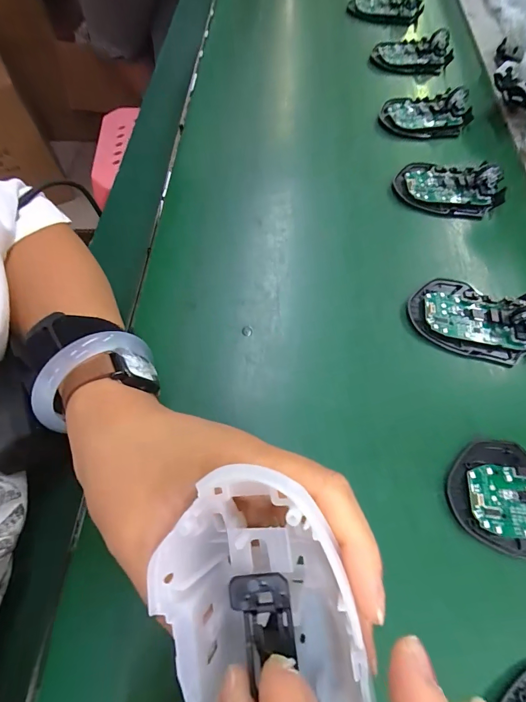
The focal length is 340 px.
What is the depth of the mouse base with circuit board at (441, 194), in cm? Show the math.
Endpoints: (392, 190), (505, 190)
Actual size ≈ 11.8 cm
Size in the image = 505 − 392 = 113 px
Depth = focal length × actual size ÷ size in the image = 340 × 11.8 ÷ 113 = 35.5 cm
